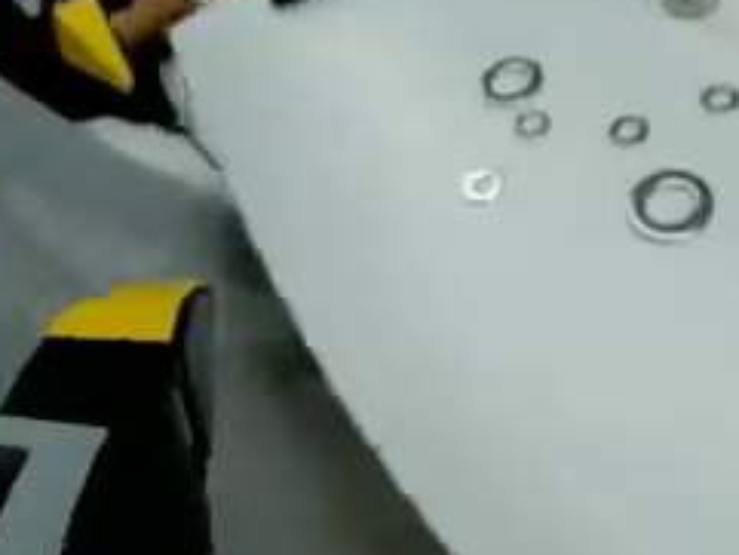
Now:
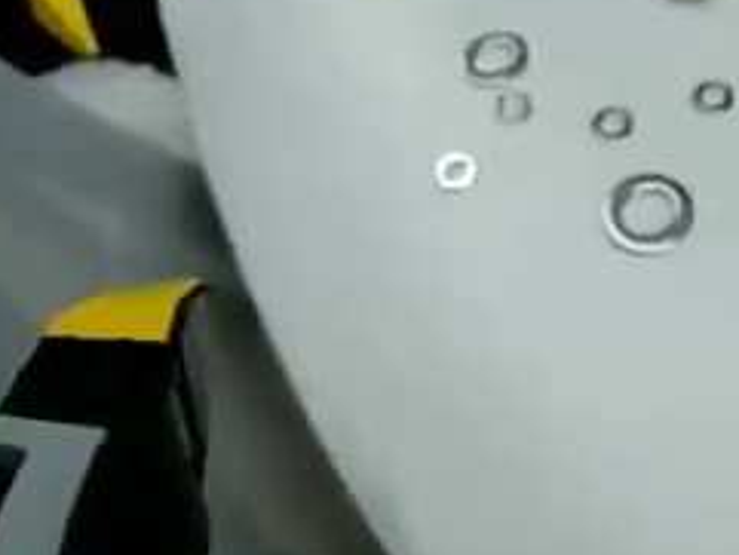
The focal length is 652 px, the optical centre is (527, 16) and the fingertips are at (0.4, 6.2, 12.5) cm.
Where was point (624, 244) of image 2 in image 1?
[648, 233]
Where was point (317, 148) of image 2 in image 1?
[345, 174]
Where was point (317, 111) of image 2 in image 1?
[342, 141]
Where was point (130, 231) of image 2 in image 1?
[164, 259]
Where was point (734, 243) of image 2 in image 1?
out of view
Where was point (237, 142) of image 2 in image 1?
[267, 174]
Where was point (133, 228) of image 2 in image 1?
[167, 256]
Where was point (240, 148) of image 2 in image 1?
[270, 179]
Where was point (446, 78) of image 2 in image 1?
[465, 102]
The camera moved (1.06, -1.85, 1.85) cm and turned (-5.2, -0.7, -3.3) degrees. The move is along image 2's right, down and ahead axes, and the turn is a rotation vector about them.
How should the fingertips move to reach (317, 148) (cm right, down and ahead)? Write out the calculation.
Match in image 1: (345, 174)
Lens distortion: small
With the camera's turn undone = (345, 174) rotated by (5.2, 0.7, 3.3) degrees = (350, 102)
Disparity in y = 102 - 148 = -46 px
Pixels from centre = 102 - 16 = 86 px
Depth = (focal length * move down - pixels from centre * move ahead) / disparity = (652 * (-1.85) - 86 * 1.85) / (-46) = (-1206.2 - 159.1) / (-46) = -1365.3 / (-46) = 29.7 cm
Right of the camera ≈ -10.1 cm
Down from the camera ≈ 6.4 cm
Offset = (right, down, depth) - fingertips = (-10.1, 6.4, 29.7) - (0.4, 6.2, 12.5) = (-10.5, 0.2, 17.2) cm
Would closing now pinch that exact spot? no
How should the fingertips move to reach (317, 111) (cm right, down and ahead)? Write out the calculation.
Match in image 1: (342, 141)
Lens distortion: small
With the camera's turn undone = (342, 141) rotated by (5.2, 0.7, 3.3) degrees = (348, 70)
Disparity in y = 70 - 111 = -41 px
Pixels from centre = 70 - 16 = 54 px
Depth = (focal length * move down - pixels from centre * move ahead) / disparity = (652 * (-1.85) - 54 * 1.85) / (-41) = (-1206.2 - 99.9) / (-41) = -1306.1 / (-41) = 31.9 cm
Right of the camera ≈ -10.8 cm
Down from the camera ≈ 4.9 cm
Offset = (right, down, depth) - fingertips = (-10.8, 4.9, 31.9) - (0.4, 6.2, 12.5) = (-11.2, -1.3, 19.4) cm
Would closing now pinch that exact spot? no
